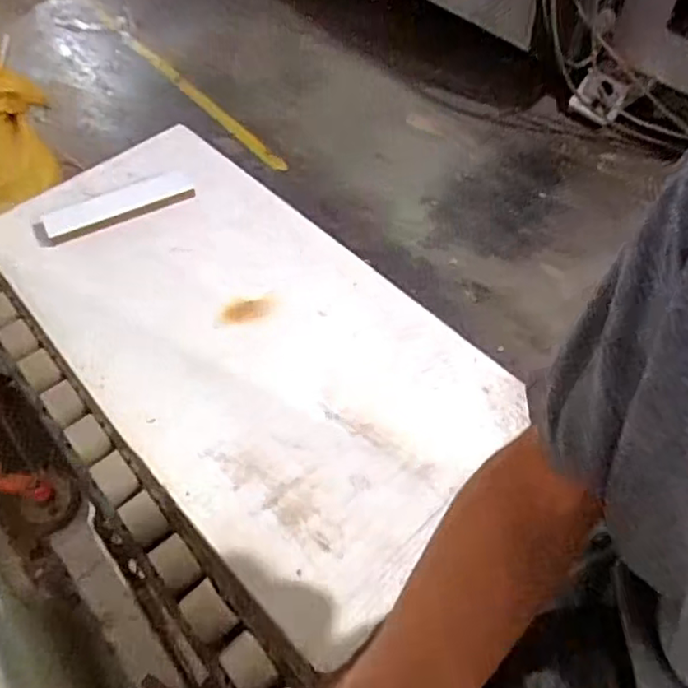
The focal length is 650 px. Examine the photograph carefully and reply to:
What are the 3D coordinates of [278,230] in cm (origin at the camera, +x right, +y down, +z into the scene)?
(-8.2, -14.1, 79.5)

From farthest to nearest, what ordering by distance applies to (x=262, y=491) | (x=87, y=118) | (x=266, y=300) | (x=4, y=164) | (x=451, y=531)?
(x=87, y=118)
(x=4, y=164)
(x=266, y=300)
(x=262, y=491)
(x=451, y=531)

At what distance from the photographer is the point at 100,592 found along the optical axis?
603mm

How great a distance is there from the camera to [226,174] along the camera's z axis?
2.793 ft

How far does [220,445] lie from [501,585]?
349 mm

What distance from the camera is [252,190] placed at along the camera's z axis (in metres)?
0.830

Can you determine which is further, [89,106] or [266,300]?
[89,106]

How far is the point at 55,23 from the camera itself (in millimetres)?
2402

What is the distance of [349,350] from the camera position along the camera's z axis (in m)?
0.726

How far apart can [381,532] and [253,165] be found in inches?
78.80

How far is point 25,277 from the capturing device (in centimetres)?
76.5

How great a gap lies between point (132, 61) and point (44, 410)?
225.9 cm

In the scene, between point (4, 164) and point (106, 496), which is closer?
point (106, 496)

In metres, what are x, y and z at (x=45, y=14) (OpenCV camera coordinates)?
(-1.131, -1.248, 2.358)

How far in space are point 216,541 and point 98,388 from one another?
20.9 centimetres

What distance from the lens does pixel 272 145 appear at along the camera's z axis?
244.0 cm

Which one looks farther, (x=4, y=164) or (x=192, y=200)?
(x=4, y=164)

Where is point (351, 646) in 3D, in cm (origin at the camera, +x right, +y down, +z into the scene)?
(0.6, 25.1, 55.2)

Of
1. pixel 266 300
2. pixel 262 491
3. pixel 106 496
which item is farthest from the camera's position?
pixel 266 300

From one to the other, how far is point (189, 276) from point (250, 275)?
0.075 m

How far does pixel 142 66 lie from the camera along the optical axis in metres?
2.389

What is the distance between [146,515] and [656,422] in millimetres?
340

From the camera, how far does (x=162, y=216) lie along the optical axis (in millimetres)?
834
